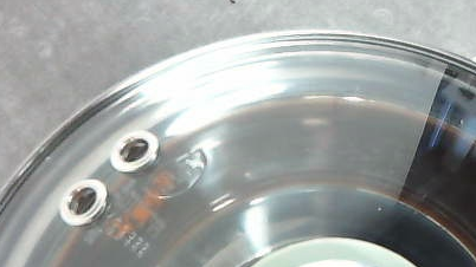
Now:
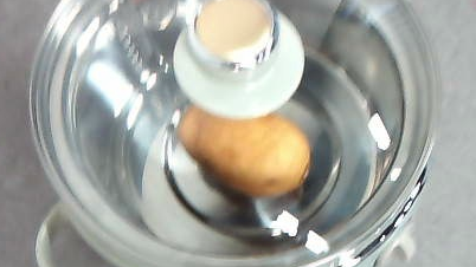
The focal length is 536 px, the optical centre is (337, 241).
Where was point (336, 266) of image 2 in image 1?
out of view
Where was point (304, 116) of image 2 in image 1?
out of view
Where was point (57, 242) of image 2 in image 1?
out of view
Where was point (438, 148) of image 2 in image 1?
out of view
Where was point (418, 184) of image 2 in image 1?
out of view
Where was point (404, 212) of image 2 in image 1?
out of view
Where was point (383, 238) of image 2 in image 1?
out of view
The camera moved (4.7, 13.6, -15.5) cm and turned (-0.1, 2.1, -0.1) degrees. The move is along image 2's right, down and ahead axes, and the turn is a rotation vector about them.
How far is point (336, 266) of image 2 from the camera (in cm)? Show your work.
In image 1: out of view, so can't triangulate
Depth by eye ≈ 31.6 cm
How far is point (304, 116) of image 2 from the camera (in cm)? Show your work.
In image 1: out of view, so can't triangulate
Depth by eye ≈ 44.9 cm
